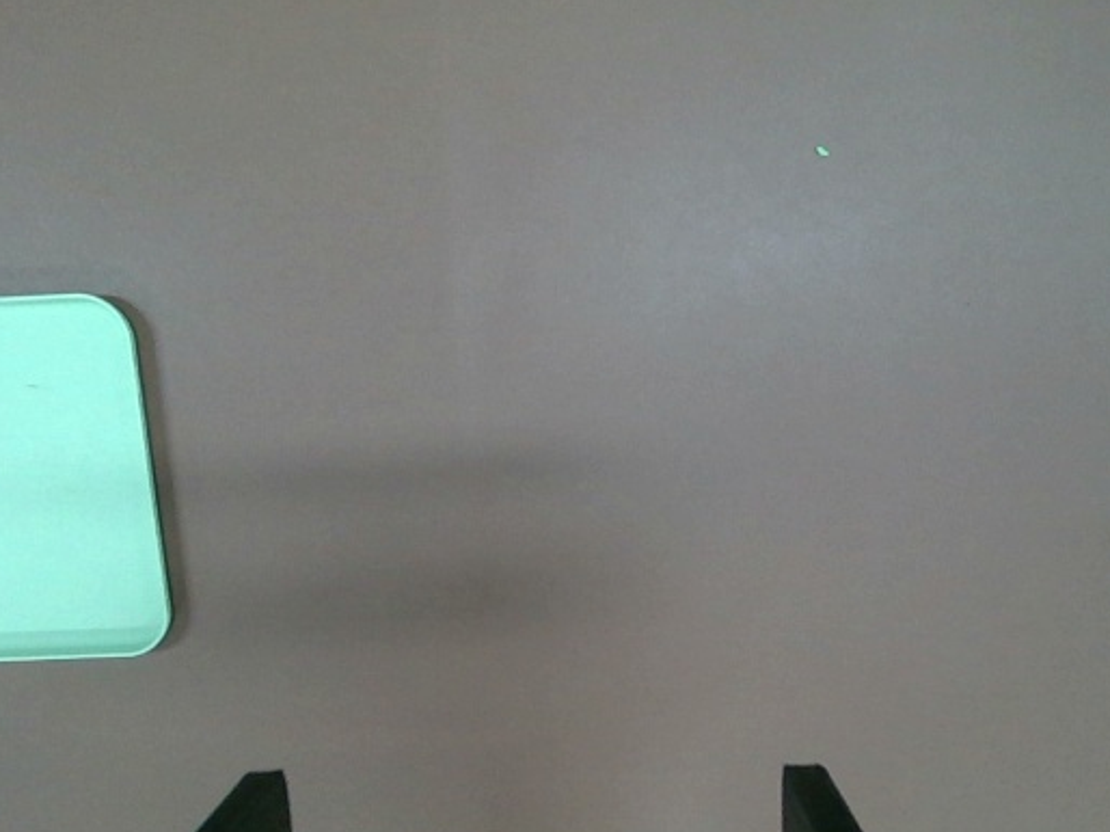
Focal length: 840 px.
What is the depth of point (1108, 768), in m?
0.632
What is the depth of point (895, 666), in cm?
62.1
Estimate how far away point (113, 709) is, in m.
0.642
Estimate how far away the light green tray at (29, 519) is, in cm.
62.6
